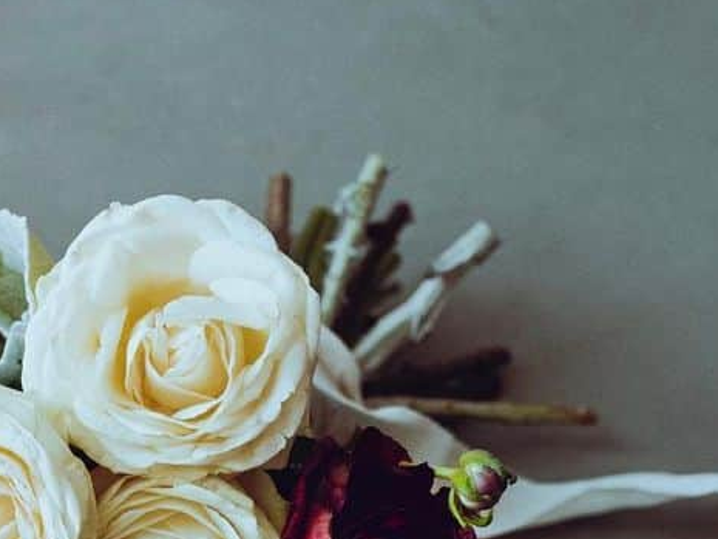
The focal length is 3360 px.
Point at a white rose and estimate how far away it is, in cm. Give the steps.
Location: (176, 338)
Opposite edges: (34, 311), (314, 366)
Apparent span = √((314 − 34)² + (366 − 311)²) = 285 px
Physical span ≈ 8.1 cm
Distance from the camera = focal length × physical span ÷ apparent span = 3360 × 8.1 ÷ 285 = 95.5 cm
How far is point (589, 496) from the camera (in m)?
1.207
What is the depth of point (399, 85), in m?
1.383
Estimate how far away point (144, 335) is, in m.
0.958
